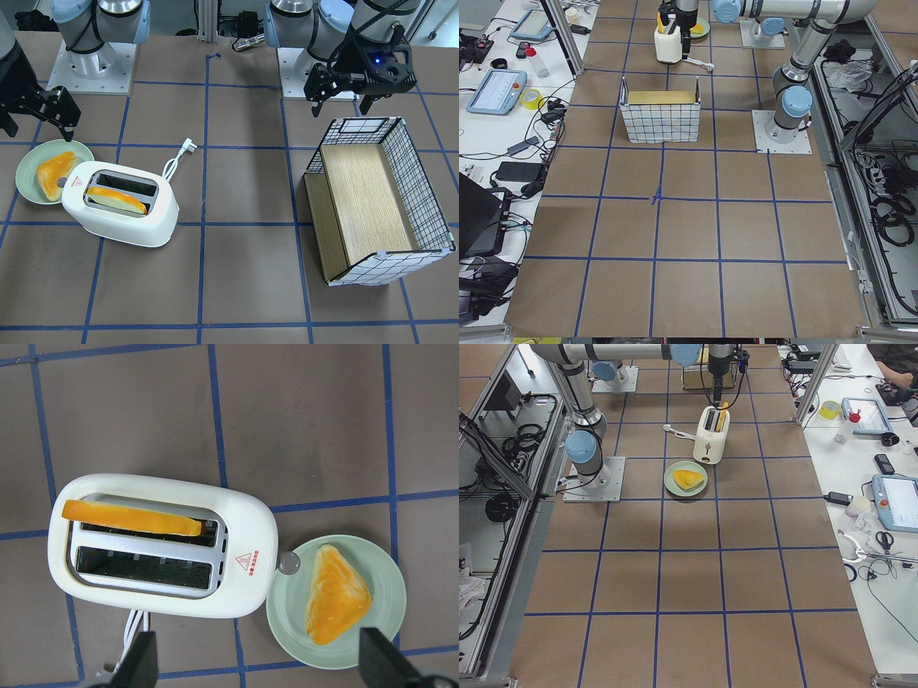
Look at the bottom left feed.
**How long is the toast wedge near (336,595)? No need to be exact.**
12 centimeters, roughly.

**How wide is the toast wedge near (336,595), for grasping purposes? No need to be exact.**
Somewhere near 8 centimeters.

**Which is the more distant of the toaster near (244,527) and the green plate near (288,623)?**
Probably the green plate.

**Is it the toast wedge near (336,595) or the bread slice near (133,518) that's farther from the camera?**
Probably the toast wedge.

